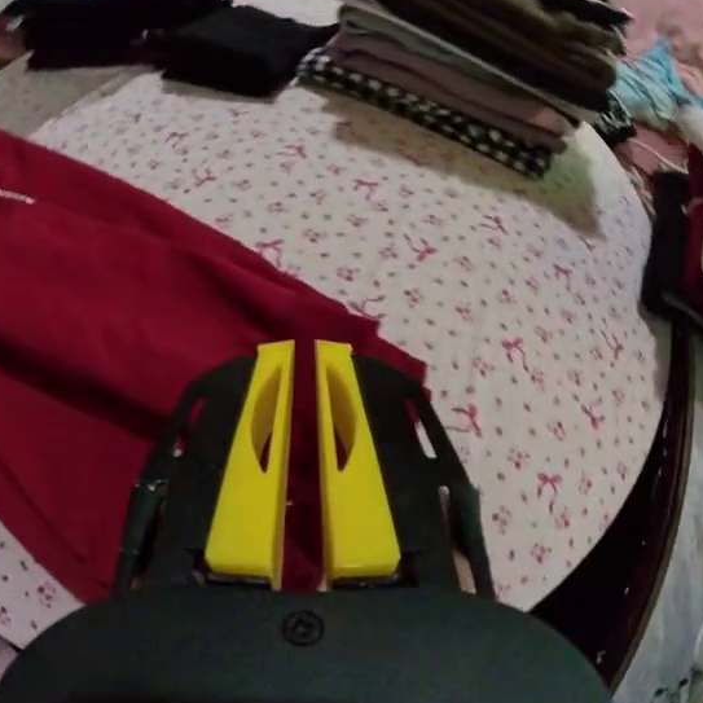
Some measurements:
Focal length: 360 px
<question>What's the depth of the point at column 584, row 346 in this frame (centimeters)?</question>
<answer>The point at column 584, row 346 sits about 37.4 centimeters away.</answer>
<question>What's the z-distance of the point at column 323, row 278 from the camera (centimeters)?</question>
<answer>Roughly 34.4 centimeters.</answer>
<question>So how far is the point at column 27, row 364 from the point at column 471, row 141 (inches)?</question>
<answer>Roughly 24.3 inches.</answer>
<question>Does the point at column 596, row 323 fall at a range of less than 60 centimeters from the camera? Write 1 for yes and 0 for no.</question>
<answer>1</answer>
